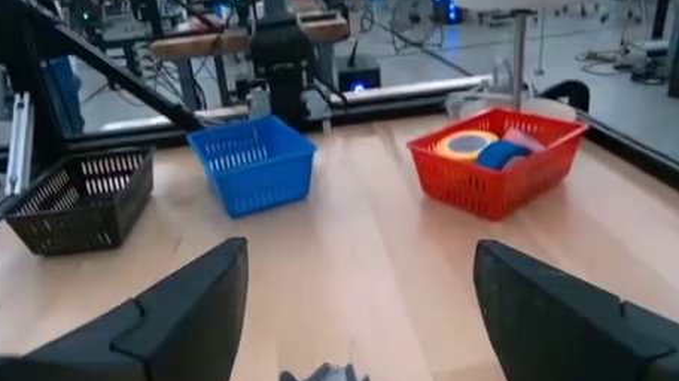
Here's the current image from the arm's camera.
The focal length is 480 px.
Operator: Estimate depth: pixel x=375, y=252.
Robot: 41.6 cm.
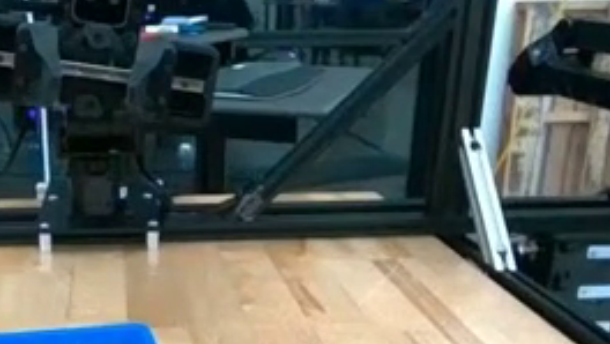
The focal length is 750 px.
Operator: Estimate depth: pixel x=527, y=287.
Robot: 70.1 cm.
